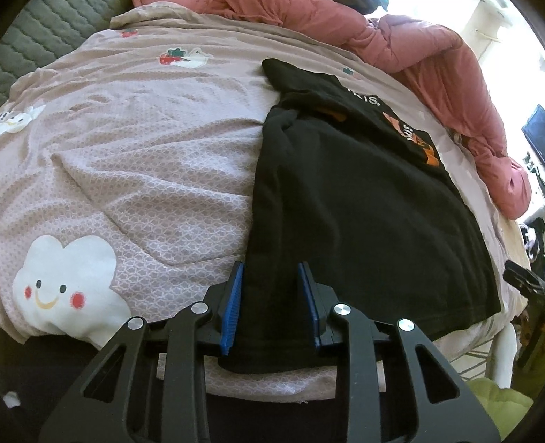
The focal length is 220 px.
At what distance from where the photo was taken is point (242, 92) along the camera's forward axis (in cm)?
23.6

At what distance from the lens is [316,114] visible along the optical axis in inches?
9.18

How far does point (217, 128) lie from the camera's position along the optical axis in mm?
169

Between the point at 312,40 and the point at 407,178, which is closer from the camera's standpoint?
the point at 407,178

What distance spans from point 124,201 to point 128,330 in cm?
7.5

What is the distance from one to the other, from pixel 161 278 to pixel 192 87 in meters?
0.23

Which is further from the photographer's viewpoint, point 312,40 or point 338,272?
point 312,40

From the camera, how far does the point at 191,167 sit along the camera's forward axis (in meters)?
0.13

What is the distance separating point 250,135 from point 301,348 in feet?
0.56

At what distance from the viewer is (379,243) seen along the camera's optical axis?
5.83 inches

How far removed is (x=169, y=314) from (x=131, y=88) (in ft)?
0.85

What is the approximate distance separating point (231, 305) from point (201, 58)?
1.222 ft

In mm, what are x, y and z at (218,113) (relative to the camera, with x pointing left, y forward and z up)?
(54, 193, 109)

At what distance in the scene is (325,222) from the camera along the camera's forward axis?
13.1 centimetres

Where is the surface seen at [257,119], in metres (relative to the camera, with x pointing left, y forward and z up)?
(0.015, 0.203, 0.105)

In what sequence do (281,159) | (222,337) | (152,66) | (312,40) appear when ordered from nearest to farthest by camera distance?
(222,337)
(281,159)
(152,66)
(312,40)

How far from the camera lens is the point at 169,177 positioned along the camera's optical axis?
0.400 feet

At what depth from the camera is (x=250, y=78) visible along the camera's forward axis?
0.27m

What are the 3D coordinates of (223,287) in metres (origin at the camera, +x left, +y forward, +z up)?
(0.022, 0.091, -0.029)

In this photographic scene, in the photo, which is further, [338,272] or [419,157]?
[419,157]

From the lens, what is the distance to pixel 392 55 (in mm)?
441

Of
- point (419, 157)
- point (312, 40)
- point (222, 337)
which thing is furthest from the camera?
point (312, 40)

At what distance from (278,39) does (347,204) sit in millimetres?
558
